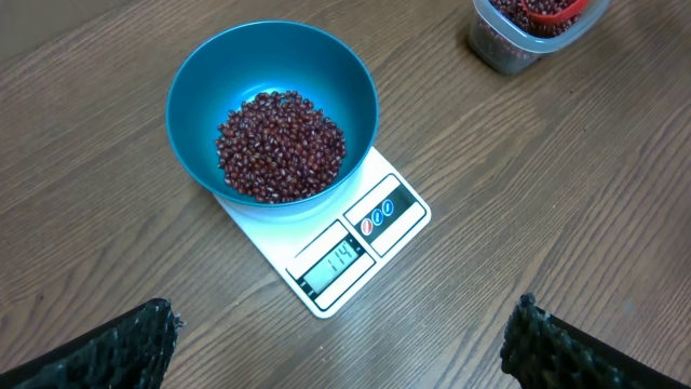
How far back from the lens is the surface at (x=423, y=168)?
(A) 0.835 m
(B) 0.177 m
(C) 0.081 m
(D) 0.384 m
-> D
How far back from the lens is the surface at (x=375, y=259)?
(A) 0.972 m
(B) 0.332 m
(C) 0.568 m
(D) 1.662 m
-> B
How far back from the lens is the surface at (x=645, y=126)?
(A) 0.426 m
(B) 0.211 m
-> A
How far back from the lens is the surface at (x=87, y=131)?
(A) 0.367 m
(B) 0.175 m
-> A
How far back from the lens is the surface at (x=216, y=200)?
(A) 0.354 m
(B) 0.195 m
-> A
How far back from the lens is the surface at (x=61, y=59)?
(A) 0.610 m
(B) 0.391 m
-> B
